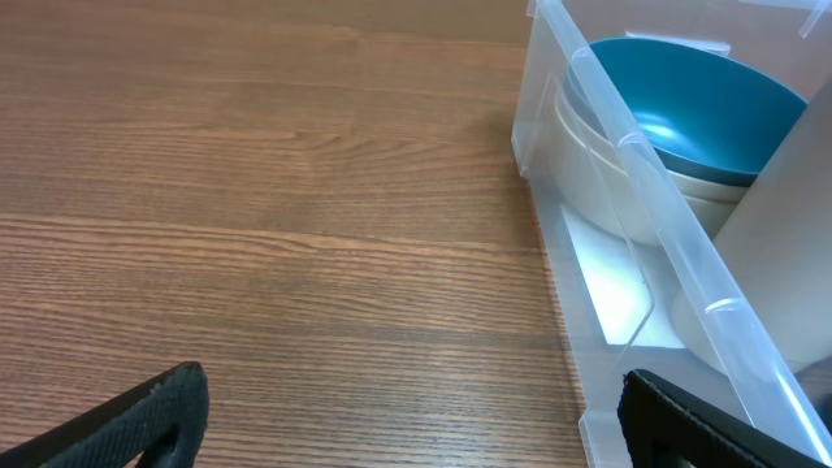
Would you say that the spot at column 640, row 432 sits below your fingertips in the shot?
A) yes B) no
A

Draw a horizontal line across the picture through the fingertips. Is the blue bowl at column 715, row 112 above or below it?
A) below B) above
B

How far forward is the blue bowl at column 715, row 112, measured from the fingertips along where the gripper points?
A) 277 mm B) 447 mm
A

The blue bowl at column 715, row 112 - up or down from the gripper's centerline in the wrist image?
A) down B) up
B

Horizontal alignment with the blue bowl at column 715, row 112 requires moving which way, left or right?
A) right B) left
A

